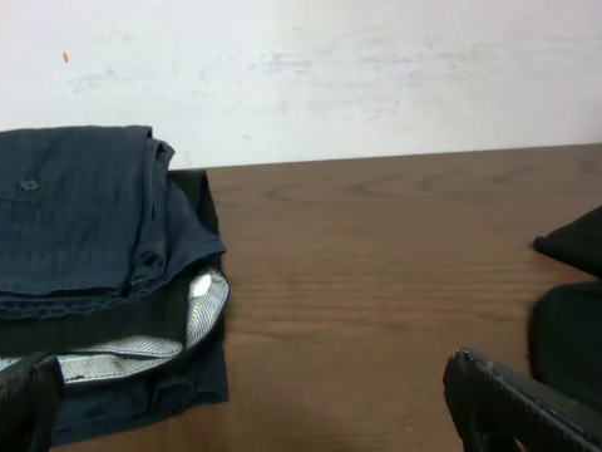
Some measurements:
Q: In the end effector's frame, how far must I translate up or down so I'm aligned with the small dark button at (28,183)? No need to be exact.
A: Down 4 cm.
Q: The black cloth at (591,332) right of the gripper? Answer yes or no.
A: Yes.
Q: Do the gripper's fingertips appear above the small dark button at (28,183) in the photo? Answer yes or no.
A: No.
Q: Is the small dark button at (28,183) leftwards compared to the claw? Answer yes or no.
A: Yes.
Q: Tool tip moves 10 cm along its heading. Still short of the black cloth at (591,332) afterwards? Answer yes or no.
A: Yes.
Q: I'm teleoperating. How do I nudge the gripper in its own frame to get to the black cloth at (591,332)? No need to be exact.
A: Right 25 cm, down 13 cm, forward 17 cm.
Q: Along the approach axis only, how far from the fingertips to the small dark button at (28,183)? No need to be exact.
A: Roughly 23 cm.
